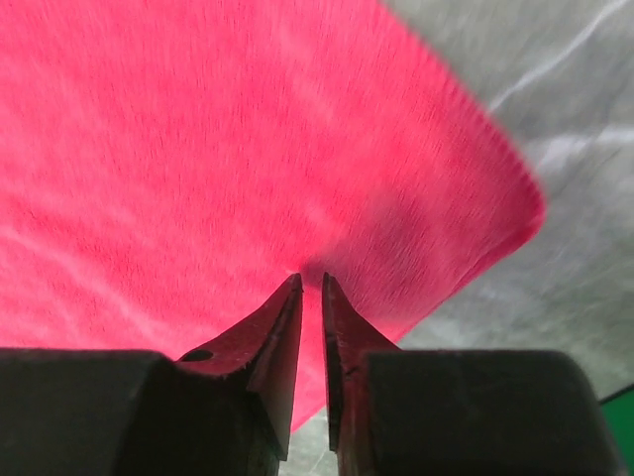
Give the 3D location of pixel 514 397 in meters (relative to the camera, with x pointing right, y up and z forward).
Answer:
(0.015, -0.013, 0.031)

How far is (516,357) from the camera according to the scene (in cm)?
3.4

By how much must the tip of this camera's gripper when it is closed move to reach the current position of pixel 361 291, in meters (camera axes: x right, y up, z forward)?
(0.020, -0.004, 0.011)

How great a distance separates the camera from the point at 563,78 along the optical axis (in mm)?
113

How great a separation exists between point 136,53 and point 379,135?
0.254ft

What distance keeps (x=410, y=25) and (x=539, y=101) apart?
4.6 cm

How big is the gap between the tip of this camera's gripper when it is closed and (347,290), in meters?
0.02

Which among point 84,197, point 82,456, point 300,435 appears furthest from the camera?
point 300,435

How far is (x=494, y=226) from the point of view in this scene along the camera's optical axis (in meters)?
0.14

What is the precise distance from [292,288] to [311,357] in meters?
0.07

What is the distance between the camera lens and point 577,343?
0.17m

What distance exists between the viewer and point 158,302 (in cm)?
17.1

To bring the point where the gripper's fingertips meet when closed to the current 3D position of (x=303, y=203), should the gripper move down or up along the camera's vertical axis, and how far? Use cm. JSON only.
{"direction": "up", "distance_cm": 3.0}

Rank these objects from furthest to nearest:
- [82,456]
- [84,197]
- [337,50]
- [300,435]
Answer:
1. [300,435]
2. [84,197]
3. [337,50]
4. [82,456]

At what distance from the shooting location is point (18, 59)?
11.7 cm

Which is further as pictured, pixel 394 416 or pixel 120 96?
pixel 120 96

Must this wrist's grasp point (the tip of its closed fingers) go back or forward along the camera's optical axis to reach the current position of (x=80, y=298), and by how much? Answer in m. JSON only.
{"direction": "forward", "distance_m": 0.024}

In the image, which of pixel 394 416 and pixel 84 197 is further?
pixel 84 197

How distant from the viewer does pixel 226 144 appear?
0.13 meters

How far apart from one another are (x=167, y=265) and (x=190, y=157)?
0.05 m

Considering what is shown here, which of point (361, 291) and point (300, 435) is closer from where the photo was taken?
point (361, 291)

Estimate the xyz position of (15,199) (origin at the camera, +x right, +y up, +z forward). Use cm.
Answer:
(-11.7, 1.4, 14.5)

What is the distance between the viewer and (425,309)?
0.17 metres

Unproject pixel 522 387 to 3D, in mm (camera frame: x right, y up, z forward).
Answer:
(16, -12, 32)

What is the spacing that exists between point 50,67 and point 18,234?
0.241 feet

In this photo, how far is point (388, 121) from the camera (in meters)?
0.12

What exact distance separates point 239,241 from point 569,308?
0.458 ft
